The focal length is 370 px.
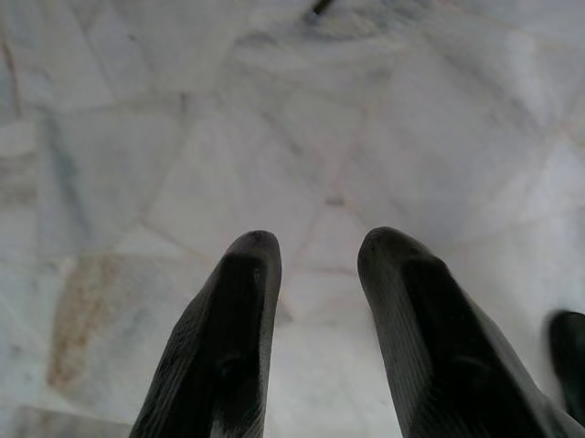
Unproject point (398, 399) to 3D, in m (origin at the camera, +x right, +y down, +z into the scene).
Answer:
(0.021, 0.037, 0.076)

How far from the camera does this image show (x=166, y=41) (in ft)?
2.744

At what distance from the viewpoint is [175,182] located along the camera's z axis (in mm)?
798

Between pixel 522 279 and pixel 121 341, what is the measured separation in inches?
30.60

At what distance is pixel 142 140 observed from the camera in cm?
81.7

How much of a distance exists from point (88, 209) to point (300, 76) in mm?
546

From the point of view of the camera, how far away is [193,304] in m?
0.071

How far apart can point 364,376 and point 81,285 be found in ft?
2.021

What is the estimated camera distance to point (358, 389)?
0.645 m

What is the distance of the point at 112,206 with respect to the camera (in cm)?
81.1

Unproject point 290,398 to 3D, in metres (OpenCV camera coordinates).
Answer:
(-0.010, 0.317, 0.663)

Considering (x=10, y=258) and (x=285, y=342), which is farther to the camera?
(x=10, y=258)

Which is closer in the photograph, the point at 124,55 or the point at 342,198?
the point at 342,198

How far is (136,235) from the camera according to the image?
2.612 ft

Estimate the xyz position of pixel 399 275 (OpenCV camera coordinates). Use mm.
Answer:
(20, 11, 73)

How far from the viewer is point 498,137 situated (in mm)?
668

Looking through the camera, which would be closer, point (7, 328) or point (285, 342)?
point (285, 342)

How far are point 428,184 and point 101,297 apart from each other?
70.5 centimetres

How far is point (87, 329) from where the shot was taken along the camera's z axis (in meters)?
0.790

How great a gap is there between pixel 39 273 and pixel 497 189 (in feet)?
3.121

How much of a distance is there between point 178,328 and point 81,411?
3.012 ft
